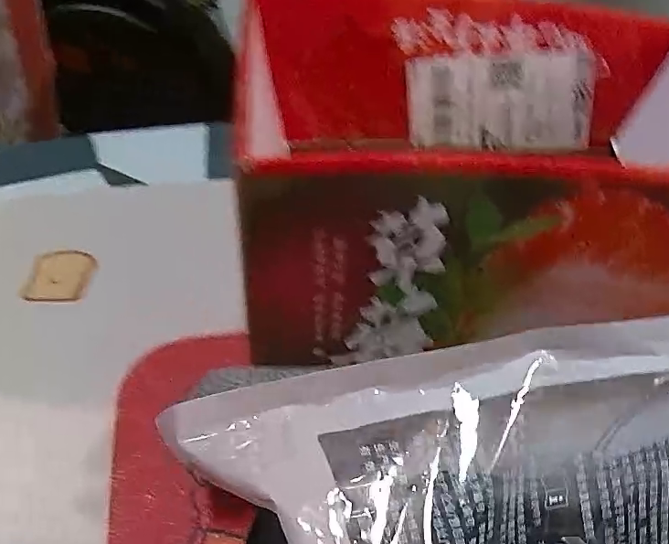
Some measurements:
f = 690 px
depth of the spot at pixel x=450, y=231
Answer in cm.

24.7 centimeters.

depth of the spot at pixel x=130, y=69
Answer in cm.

92.8 centimeters.

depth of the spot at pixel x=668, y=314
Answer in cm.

28.6 centimeters.

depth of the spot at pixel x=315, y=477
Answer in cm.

12.4 centimeters.

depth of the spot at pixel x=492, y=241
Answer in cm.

25.2 centimeters.

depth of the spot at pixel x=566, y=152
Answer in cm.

47.9 centimeters.

